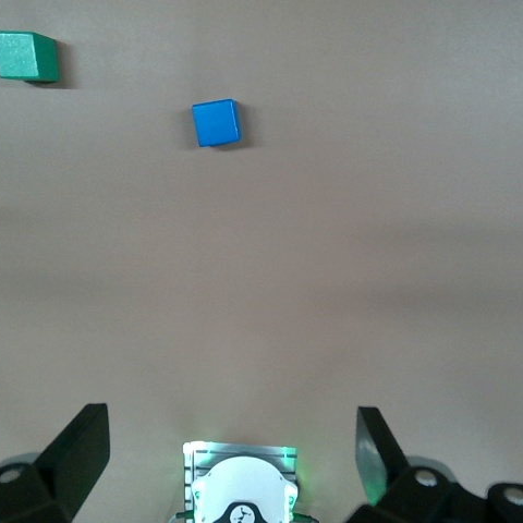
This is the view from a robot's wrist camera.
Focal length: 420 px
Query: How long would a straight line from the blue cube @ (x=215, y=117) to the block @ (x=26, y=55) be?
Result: 8.9in
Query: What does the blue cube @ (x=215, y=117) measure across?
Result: 2.1in
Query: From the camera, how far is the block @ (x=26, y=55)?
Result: 19.0in
